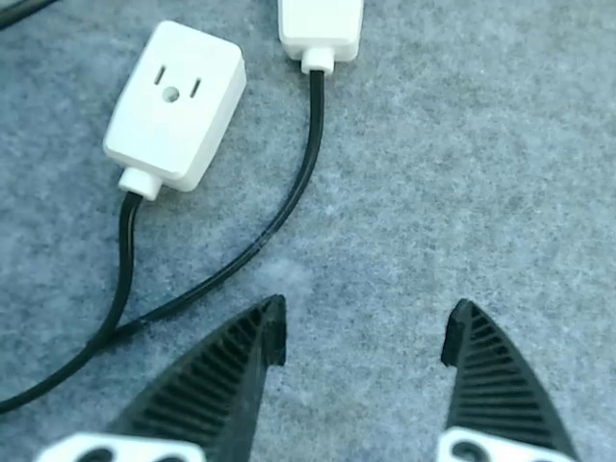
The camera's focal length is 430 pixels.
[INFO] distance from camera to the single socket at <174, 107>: 140 millimetres
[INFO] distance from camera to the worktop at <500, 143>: 171 millimetres
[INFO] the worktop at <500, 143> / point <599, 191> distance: 43 millimetres
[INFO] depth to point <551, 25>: 185 millimetres
